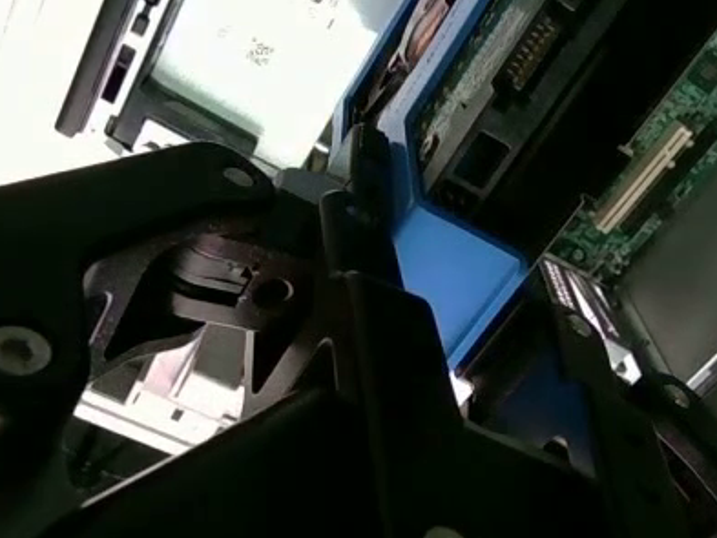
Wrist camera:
| which nearer the surface at (332,10) or the surface at (232,442) | surface at (232,442) |
| distance from the surface at (176,22) to the surface at (283,106) (cm) | 5.5 |
| the surface at (176,22) range from camera (cm) | 29.4 |
| distance from camera to the surface at (639,259) (cm) | 50.1 |
| depth reading for the surface at (283,106) (cm) | 31.3 |
